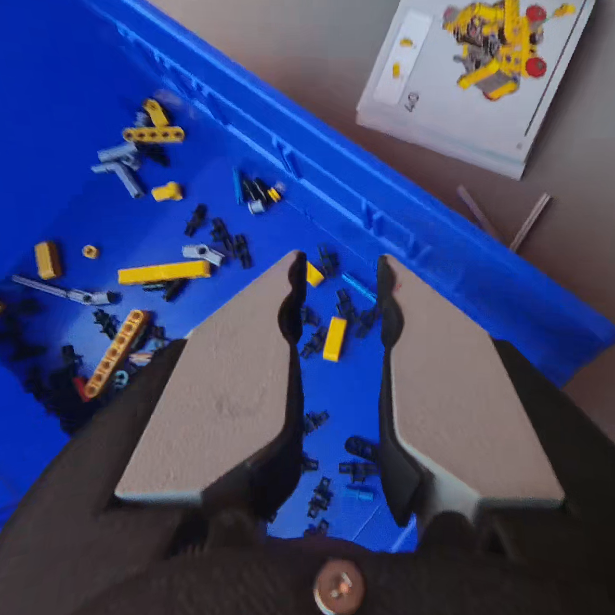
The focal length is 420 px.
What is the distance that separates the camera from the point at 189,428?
0.077 meters

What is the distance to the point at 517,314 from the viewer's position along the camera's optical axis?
14.6cm

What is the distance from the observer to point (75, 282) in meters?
0.267

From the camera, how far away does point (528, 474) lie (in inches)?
2.53

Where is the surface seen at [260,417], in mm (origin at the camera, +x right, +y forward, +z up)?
(-8, 77, -20)

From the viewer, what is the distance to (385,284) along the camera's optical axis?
0.119 m

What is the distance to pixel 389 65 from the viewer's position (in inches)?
9.32

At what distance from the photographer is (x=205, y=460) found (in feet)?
0.233

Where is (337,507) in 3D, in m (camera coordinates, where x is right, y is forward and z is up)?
(0.017, 0.222, -0.105)

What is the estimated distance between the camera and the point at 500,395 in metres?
0.078

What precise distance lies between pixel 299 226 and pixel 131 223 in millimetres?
105

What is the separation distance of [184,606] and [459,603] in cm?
3.2

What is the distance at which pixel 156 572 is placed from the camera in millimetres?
54

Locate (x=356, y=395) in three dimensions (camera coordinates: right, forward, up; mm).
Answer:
(28, 226, -48)
